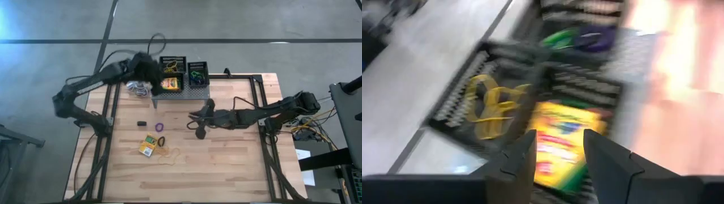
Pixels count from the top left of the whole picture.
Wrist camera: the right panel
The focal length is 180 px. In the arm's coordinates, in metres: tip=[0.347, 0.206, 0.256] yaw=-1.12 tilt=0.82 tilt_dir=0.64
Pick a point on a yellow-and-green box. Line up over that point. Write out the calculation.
Yellow-and-green box: at (561, 139)
Where the gripper would land: (573, 161)
Error right in the picture ≈ -0.012 m
Error up in the picture ≈ 0.026 m
Picture right, in the arm's axes = (cos(yaw), sin(yaw)) = (cos(-1.12), sin(-1.12)) = (0.436, -0.900)
Picture up, in the arm's axes = (-sin(yaw), cos(yaw)) = (0.900, 0.436)
Move = error right × picture right + error up × picture up = -0.012 × (0.436, -0.900) + 0.026 × (0.900, 0.436) = (0.018, 0.022) m
Goal = tip + move = (0.347, 0.206) + (0.018, 0.022) = (0.365, 0.228) m
Length of the move = √(0.018² + 0.022²) = 0.028 m
Already lined up (within 0.02 m)? 0.028 ≥ 0.02, so no
